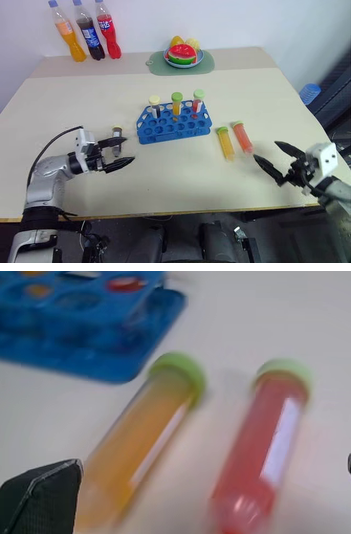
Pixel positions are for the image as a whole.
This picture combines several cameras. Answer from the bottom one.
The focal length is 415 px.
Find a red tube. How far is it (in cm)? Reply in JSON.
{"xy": [261, 449], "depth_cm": 19.3}
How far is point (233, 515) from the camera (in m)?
0.174
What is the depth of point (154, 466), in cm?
21.2
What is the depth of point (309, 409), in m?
0.242
